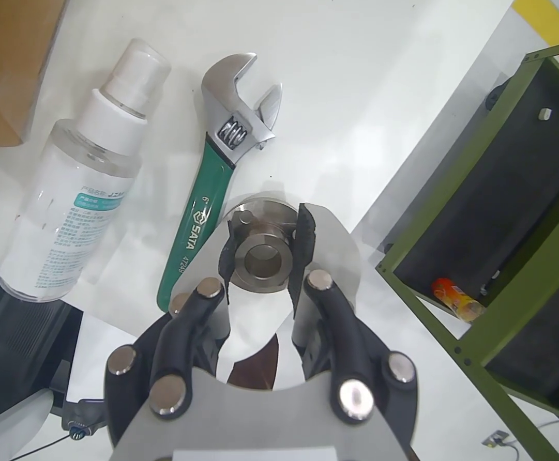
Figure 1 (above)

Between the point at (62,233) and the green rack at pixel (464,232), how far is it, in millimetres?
approximately 855 millimetres
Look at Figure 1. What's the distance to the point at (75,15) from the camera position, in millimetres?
approximately 108 millimetres
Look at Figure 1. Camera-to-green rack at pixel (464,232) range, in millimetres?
approximately 696 millimetres
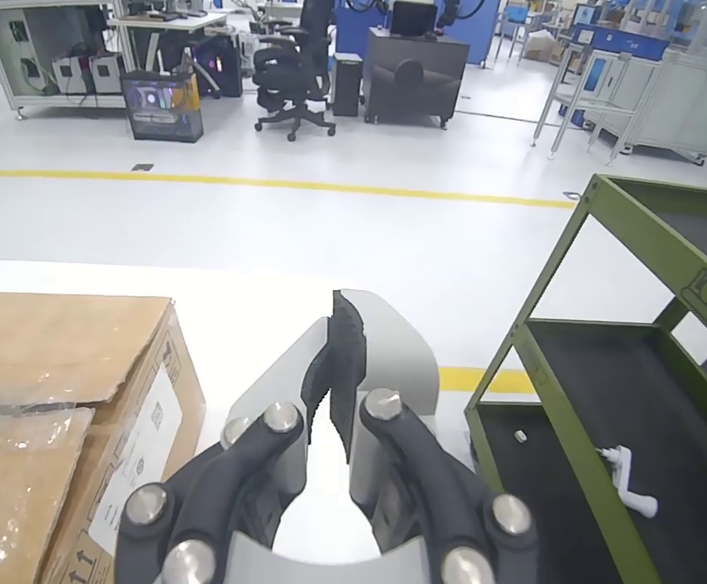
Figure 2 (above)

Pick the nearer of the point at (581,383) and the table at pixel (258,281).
the table at pixel (258,281)
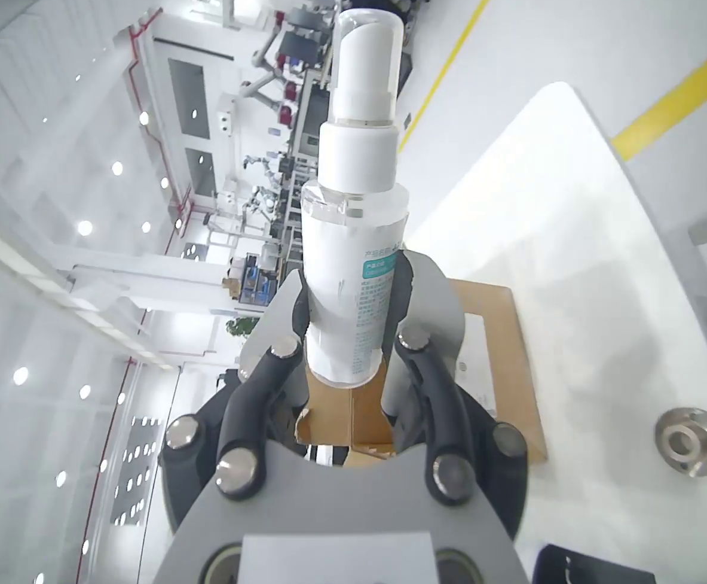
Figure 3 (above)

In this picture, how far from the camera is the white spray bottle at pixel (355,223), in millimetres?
approximately 87 millimetres
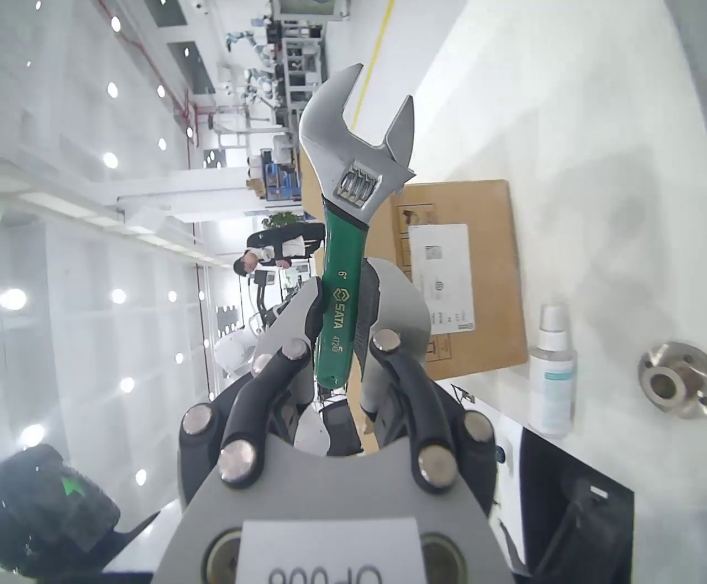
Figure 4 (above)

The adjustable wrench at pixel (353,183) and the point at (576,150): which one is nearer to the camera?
the adjustable wrench at pixel (353,183)
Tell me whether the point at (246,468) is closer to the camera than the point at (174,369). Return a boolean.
true
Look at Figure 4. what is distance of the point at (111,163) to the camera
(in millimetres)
approximately 4519 millimetres
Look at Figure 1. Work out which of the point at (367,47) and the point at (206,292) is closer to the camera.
the point at (206,292)
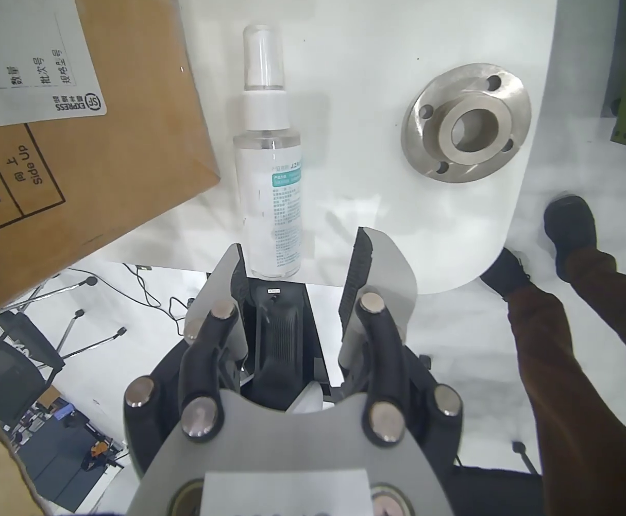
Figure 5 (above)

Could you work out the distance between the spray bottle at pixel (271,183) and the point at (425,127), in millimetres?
approximately 86 millimetres
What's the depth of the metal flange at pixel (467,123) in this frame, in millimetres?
approximately 116 millimetres
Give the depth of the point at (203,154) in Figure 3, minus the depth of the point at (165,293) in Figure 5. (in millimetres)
5179 millimetres
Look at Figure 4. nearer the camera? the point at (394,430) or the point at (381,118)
the point at (394,430)
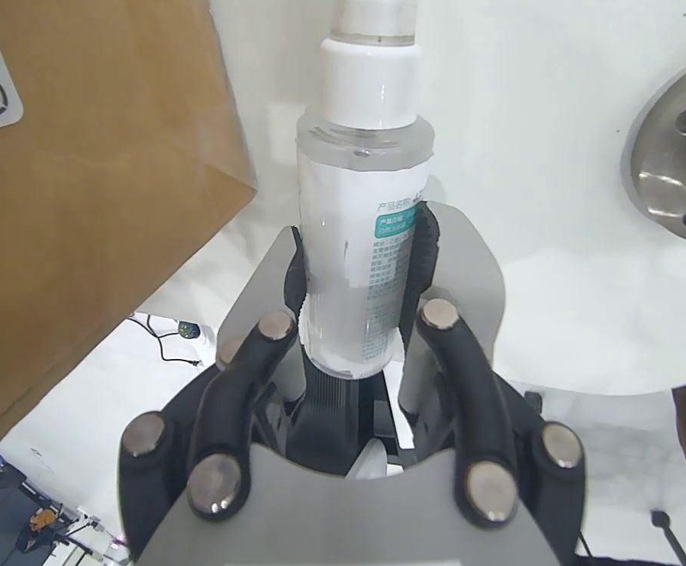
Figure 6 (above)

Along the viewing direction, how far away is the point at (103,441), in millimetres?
approximately 2581 millimetres
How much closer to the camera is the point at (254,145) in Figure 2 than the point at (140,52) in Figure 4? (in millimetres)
2231 millimetres
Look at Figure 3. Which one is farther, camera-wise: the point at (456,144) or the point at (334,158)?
the point at (456,144)
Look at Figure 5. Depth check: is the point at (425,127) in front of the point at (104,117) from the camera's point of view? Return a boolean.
false
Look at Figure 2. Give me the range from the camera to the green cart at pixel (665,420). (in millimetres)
approximately 671 millimetres
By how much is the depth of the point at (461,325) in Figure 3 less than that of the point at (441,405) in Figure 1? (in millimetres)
1026 millimetres
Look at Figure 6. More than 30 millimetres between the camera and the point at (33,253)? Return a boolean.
true
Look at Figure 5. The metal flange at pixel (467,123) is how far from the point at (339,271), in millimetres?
approximately 126 millimetres
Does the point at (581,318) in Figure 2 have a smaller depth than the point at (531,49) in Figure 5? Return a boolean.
false
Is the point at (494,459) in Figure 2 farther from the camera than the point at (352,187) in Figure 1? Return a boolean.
true
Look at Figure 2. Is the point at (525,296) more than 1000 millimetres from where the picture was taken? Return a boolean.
true
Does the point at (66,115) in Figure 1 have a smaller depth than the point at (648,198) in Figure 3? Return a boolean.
true
